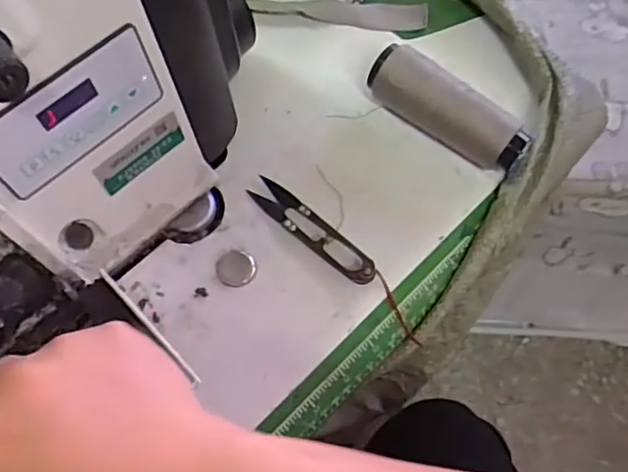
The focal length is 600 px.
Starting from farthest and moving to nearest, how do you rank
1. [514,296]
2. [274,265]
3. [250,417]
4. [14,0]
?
[514,296] > [274,265] > [250,417] > [14,0]

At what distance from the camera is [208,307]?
372 millimetres

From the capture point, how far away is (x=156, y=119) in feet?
1.095

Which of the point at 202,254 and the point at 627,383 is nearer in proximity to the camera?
the point at 202,254

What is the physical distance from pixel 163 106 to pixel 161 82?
0.71 inches

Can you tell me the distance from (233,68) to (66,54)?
134 mm

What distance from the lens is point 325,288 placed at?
0.372 m

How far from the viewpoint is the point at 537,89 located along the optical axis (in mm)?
416

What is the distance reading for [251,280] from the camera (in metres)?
0.379

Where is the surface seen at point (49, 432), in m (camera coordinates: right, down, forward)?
(-0.095, 0.071, 0.218)

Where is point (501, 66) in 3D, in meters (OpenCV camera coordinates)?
(0.135, -0.122, 0.436)

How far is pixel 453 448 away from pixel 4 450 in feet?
1.527

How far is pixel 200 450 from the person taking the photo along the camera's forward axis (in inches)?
9.05

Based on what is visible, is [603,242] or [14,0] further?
[603,242]

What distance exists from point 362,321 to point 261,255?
76mm

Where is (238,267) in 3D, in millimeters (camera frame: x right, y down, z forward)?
(-48, 20, 384)

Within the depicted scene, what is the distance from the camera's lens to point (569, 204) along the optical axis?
772 mm

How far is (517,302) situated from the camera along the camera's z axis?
1084 mm

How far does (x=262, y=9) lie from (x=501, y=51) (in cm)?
18.1

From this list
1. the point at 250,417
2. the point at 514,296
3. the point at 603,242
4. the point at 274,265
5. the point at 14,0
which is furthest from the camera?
the point at 514,296

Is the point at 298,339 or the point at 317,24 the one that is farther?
the point at 317,24

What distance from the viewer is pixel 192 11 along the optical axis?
33.0 centimetres

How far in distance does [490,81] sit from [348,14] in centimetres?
12.1
